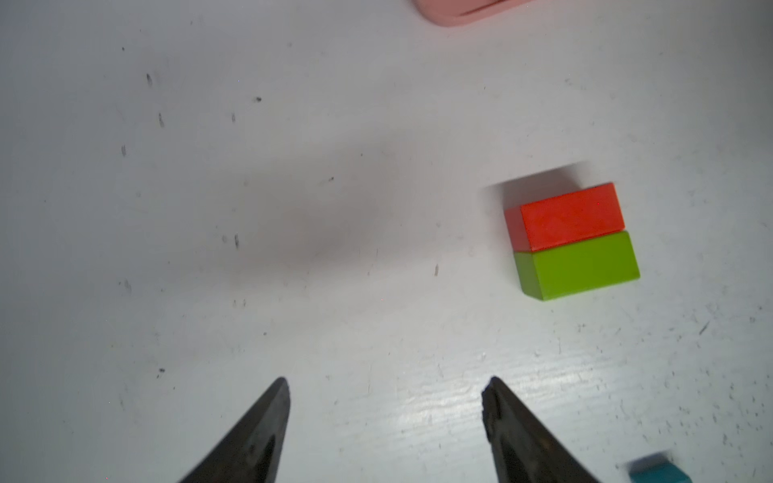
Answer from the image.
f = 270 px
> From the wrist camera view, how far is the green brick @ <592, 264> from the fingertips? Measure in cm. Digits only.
15.3
